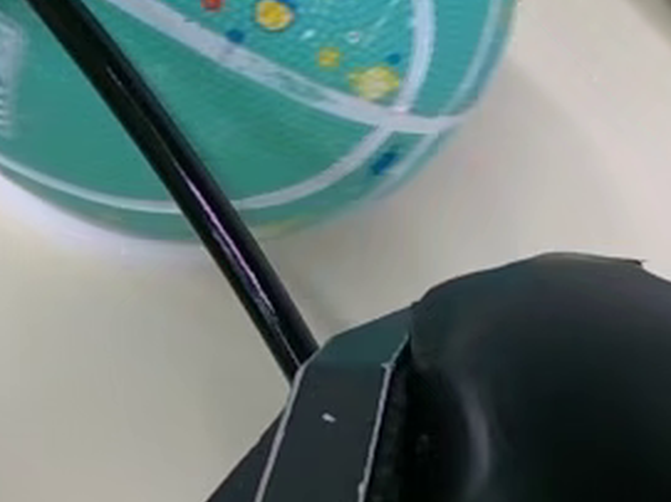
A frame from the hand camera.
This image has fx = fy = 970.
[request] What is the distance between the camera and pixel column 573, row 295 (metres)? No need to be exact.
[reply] 0.08
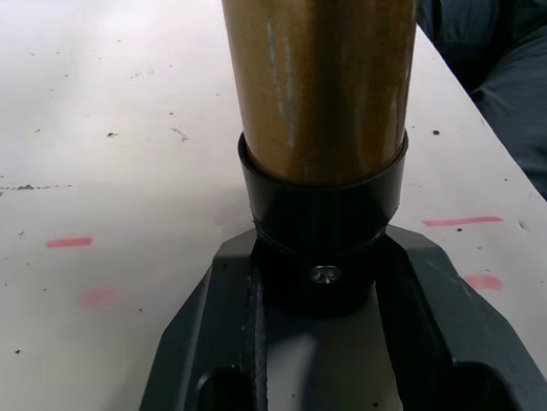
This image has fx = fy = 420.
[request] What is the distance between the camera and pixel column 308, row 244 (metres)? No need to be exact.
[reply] 0.07
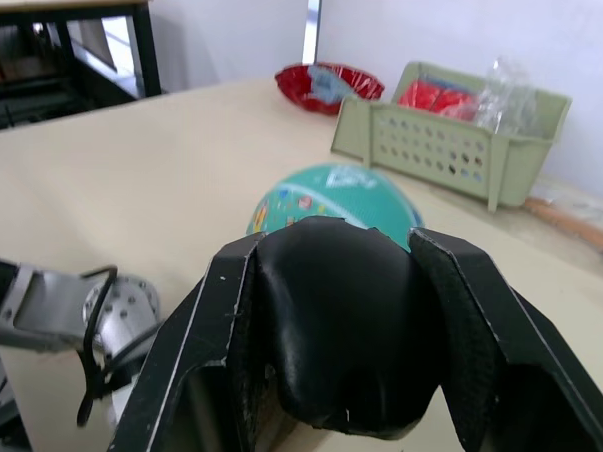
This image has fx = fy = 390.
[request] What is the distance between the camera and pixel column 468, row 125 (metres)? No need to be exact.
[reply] 0.53
